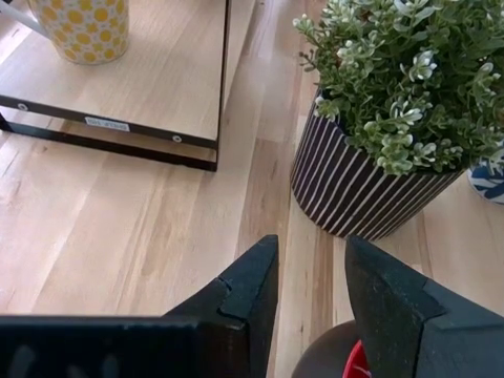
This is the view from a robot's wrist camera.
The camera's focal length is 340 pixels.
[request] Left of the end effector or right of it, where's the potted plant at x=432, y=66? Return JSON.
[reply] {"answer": "right"}
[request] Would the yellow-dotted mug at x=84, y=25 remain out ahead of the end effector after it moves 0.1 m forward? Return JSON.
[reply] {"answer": true}
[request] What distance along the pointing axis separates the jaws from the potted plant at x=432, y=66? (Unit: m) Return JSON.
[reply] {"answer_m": 0.091}
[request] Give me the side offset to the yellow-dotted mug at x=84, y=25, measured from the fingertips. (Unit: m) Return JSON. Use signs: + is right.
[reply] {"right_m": -0.182}
